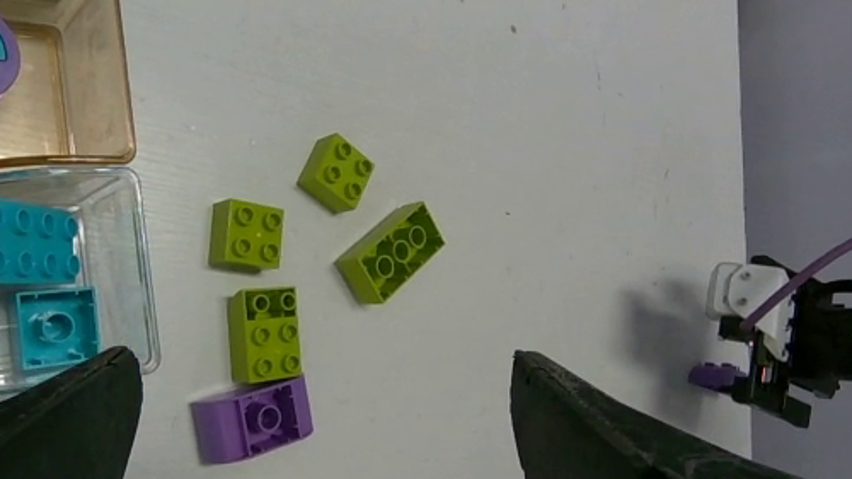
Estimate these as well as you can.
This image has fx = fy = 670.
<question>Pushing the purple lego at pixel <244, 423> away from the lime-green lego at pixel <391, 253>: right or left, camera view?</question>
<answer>left</answer>
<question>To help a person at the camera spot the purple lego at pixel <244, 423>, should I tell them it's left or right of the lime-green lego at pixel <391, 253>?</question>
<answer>left</answer>
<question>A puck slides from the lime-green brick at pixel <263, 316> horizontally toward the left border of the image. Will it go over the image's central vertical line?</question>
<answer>no</answer>
